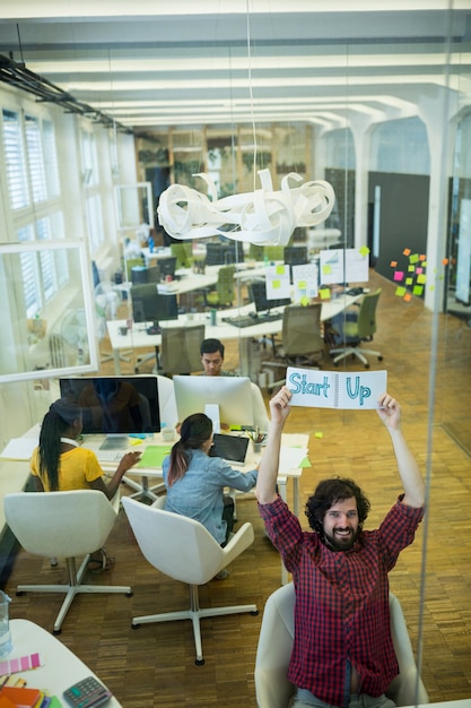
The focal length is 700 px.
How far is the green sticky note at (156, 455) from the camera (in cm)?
409.8
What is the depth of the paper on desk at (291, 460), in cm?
396.7
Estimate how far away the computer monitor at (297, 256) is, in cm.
653.9
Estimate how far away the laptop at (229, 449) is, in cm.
403.5
